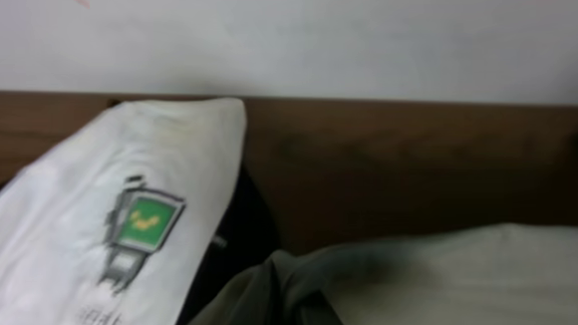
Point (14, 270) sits fourteen inches from the camera.
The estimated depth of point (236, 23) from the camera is seventeen inches.
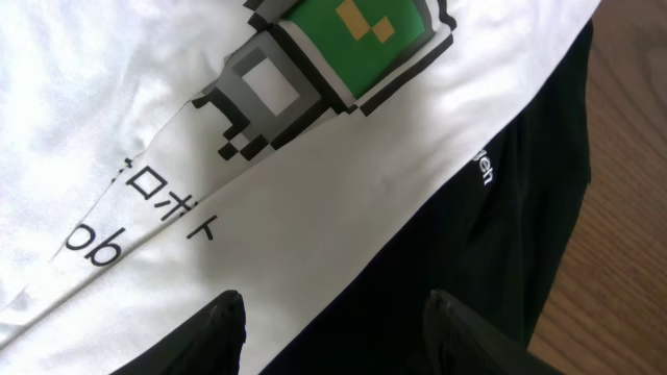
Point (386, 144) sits six inches from the camera.
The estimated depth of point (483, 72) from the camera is seven inches.
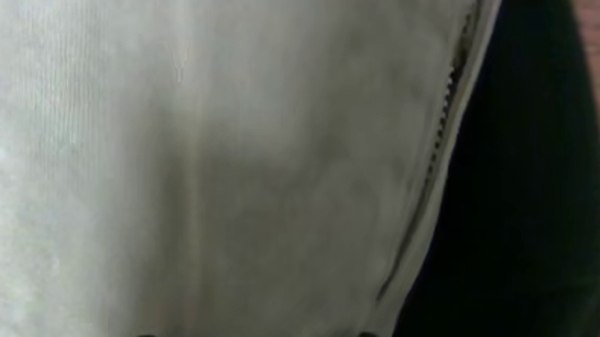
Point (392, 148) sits four inches from the camera.
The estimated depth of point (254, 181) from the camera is four inches.
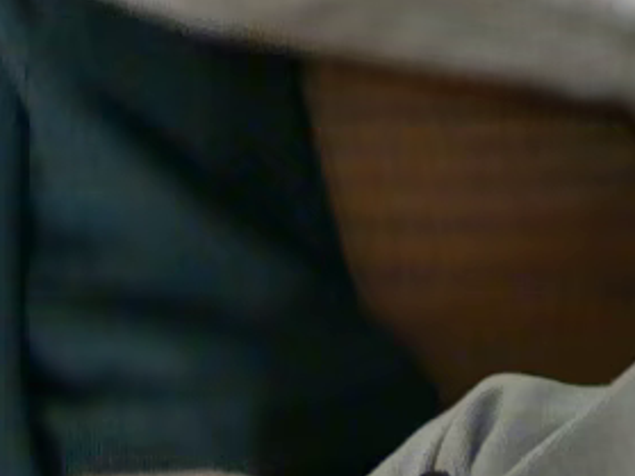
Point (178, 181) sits eight inches from the camera.
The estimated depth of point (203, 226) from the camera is eight inches.
